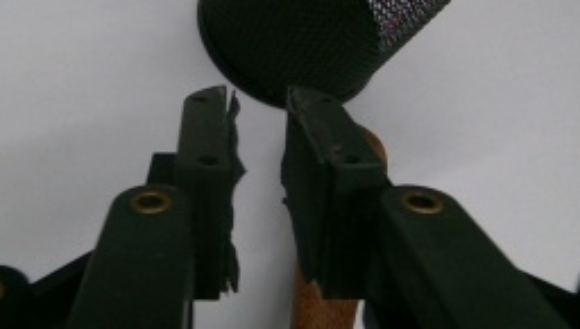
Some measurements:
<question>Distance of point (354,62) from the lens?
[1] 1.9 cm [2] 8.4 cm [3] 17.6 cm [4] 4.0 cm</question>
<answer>3</answer>
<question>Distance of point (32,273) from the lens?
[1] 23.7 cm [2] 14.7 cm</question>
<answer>2</answer>
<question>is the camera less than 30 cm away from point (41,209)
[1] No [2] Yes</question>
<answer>2</answer>
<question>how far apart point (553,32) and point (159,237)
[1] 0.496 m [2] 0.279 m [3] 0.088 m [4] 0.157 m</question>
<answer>2</answer>
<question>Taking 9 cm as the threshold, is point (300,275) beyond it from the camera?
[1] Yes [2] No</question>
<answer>1</answer>
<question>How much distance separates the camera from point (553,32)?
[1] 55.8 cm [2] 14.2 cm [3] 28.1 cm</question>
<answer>3</answer>
